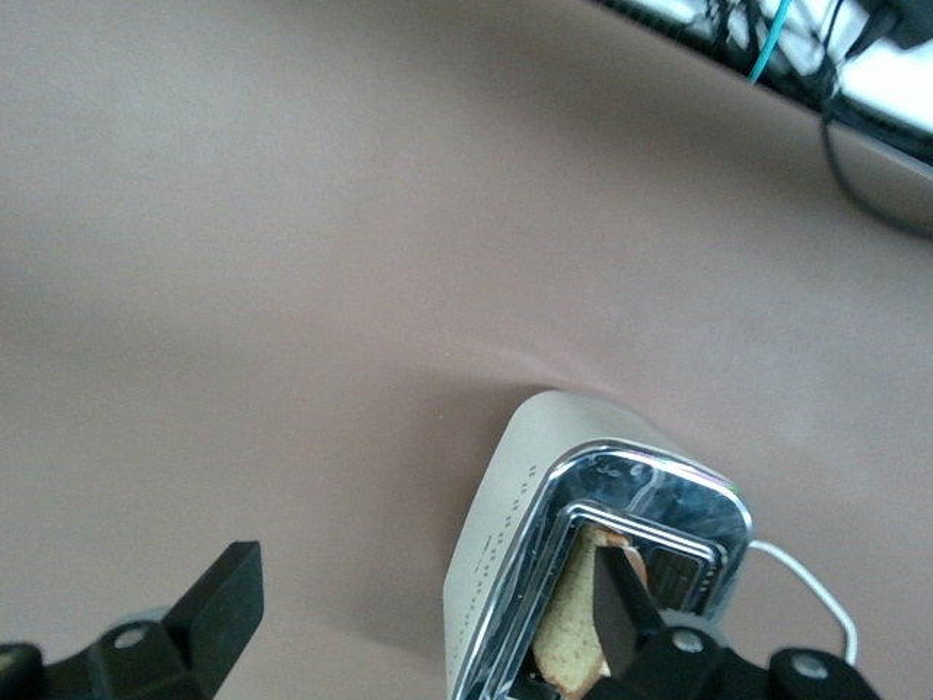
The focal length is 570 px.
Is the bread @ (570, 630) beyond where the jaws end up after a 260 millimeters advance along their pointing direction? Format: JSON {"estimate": false}
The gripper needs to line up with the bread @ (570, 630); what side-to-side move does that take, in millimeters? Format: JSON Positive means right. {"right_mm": 76}
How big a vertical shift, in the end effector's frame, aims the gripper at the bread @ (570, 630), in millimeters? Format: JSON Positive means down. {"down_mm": 139}
